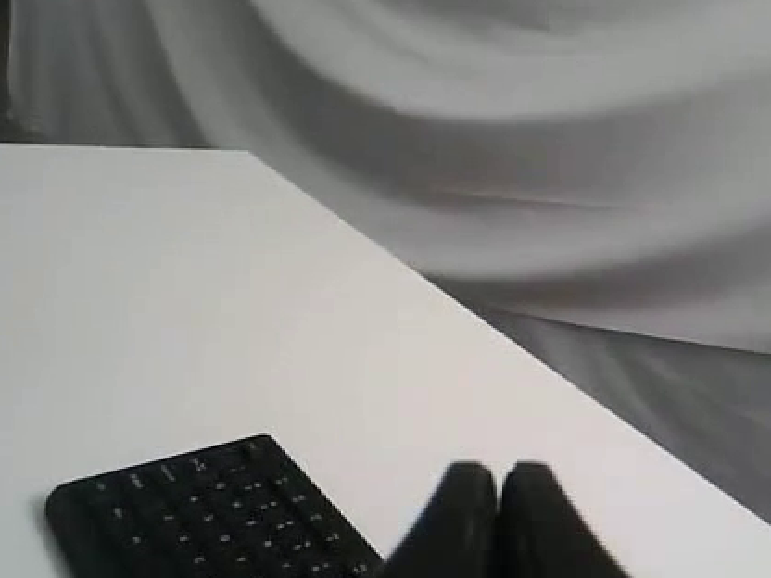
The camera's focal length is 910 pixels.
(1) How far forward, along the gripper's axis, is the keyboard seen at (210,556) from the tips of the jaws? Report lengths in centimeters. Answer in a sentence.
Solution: Counting only the direction the gripper points, the keyboard seen at (210,556) is ahead of the jaw tips by 32.2 centimeters.
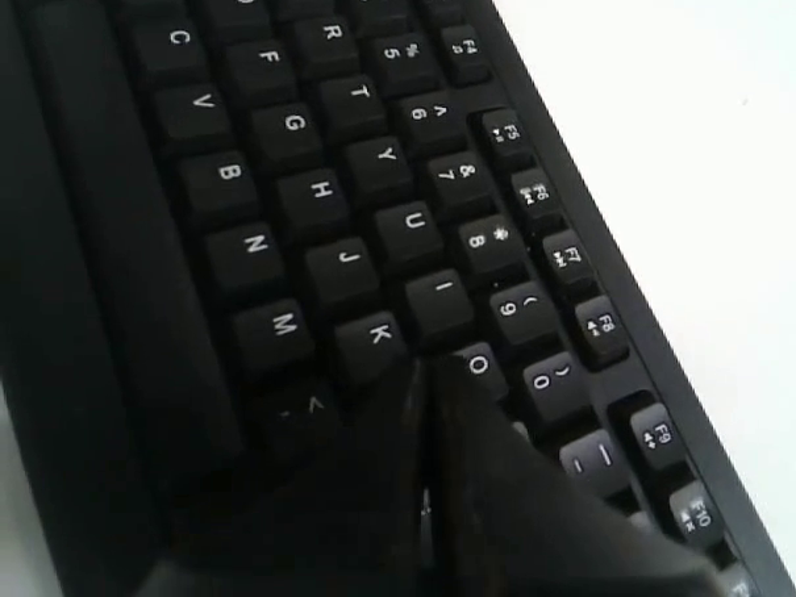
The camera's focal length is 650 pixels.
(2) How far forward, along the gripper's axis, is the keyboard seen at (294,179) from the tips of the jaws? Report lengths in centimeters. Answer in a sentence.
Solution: Counting only the direction the gripper points, the keyboard seen at (294,179) is ahead of the jaw tips by 5.1 centimeters.
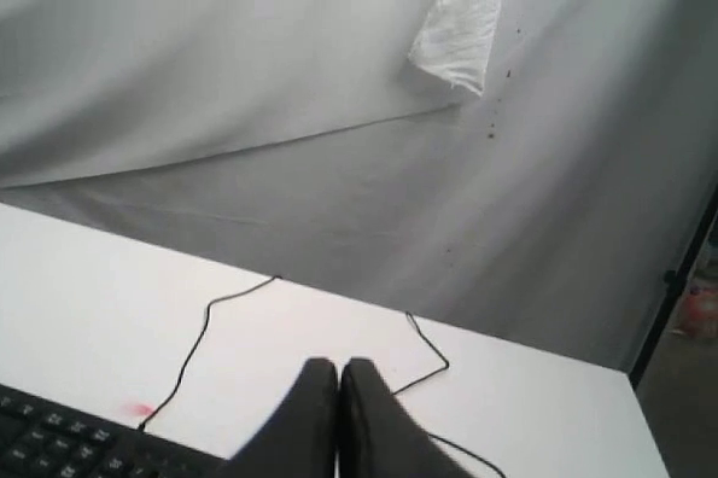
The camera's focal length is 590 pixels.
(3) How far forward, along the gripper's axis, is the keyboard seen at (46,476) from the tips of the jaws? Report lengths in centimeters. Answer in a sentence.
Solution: Counting only the direction the gripper points, the keyboard seen at (46,476) is ahead of the jaw tips by 22.9 centimeters.
